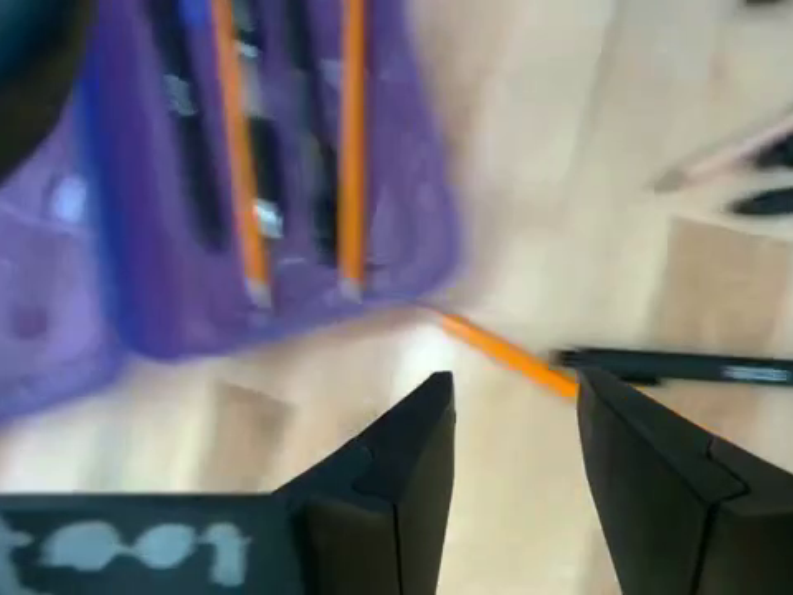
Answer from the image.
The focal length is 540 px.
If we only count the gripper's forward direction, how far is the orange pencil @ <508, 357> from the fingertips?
Roughly 9.4 centimeters ahead of the tips.
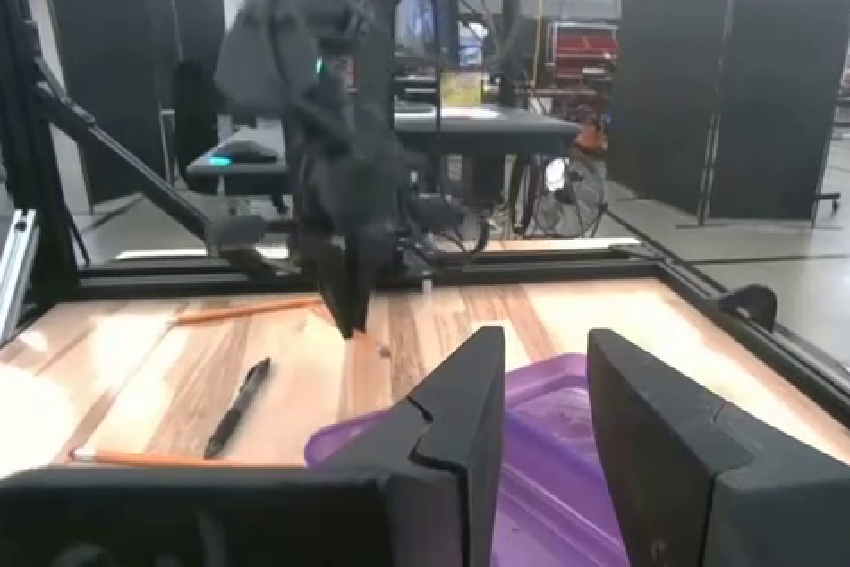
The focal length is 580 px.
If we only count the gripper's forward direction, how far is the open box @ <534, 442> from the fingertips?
Roughly 22.8 centimeters ahead of the tips.
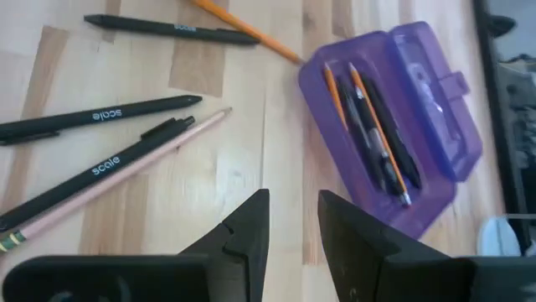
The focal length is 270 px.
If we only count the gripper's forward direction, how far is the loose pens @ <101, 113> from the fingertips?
Roughly 9.3 centimeters ahead of the tips.
